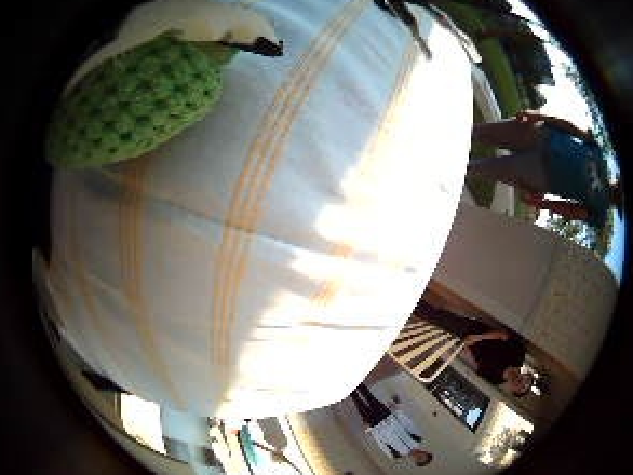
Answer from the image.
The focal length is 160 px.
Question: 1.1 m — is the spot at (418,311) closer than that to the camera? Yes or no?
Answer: No.

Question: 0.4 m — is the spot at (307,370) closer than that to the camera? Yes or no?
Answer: Yes.

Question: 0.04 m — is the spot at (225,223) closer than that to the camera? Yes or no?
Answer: No.

